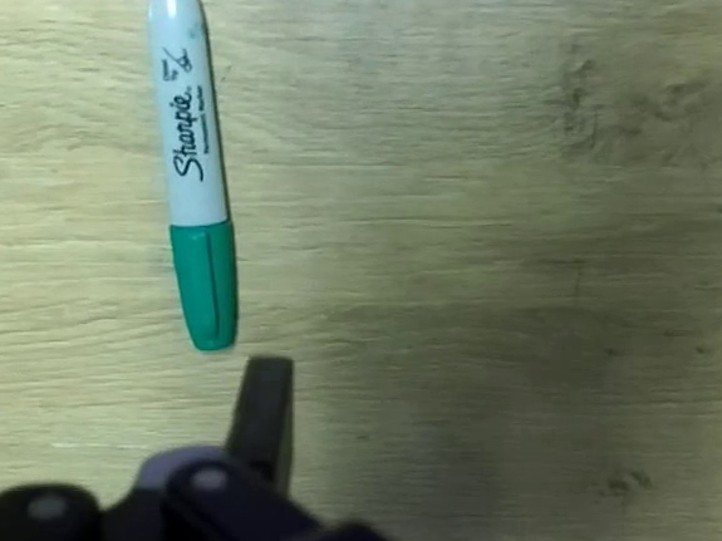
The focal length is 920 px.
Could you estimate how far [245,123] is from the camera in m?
0.346

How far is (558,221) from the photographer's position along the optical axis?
0.356 meters

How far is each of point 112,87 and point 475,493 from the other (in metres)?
0.222

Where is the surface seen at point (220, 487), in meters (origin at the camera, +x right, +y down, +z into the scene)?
(-0.017, 0.027, 0.113)

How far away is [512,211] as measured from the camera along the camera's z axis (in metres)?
0.354

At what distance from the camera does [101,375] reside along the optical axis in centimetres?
37.9

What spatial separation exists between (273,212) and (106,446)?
0.127 m

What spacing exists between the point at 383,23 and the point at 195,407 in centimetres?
17.2

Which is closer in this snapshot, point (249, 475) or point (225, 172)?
point (249, 475)

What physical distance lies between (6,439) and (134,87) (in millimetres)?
163

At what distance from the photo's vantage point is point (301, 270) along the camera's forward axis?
36.3 cm

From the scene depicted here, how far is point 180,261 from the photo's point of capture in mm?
353

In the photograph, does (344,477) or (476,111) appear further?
(344,477)

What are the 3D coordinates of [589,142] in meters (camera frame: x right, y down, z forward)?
(0.085, -0.047, 0.346)

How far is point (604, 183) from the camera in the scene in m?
0.351

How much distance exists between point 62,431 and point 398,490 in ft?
0.478

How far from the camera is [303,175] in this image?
351mm

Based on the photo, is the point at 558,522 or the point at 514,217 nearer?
the point at 514,217

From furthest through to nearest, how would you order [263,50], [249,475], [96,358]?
1. [96,358]
2. [263,50]
3. [249,475]

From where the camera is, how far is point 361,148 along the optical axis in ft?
1.141

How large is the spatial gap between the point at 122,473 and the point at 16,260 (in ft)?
0.335

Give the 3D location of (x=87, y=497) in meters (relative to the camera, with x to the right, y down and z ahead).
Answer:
(-0.033, 0.028, 0.110)

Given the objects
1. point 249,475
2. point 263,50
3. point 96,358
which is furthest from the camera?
point 96,358
